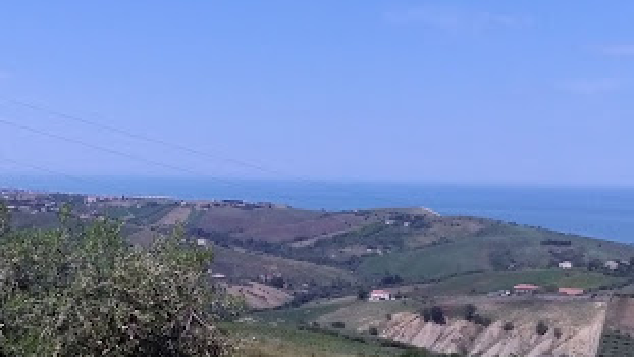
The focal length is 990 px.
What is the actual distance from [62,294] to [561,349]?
216ft

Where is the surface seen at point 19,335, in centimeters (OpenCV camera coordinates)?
(-232, 122, 752)

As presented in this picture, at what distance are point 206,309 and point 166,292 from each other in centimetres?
48

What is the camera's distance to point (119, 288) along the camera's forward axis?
25.1 ft

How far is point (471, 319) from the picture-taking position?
255 feet

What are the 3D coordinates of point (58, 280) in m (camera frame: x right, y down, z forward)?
(-2.15, 0.85, 8.06)

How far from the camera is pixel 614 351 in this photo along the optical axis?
68727 mm

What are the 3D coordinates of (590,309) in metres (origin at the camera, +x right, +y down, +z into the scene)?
(21.08, 10.14, 77.14)

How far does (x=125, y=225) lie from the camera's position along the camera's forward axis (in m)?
8.66

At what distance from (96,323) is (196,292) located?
35.0 inches

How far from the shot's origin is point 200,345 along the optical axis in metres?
7.88

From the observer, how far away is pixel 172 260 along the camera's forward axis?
8161mm

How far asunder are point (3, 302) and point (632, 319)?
7193cm

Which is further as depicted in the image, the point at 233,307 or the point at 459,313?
the point at 459,313

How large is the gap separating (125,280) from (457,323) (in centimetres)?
7125

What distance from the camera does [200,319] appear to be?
7.92 meters

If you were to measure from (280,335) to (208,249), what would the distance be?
39502 mm

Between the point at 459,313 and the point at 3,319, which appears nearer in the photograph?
the point at 3,319

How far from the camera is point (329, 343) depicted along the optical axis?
50321 millimetres

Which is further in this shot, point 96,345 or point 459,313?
point 459,313

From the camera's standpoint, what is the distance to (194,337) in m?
7.85
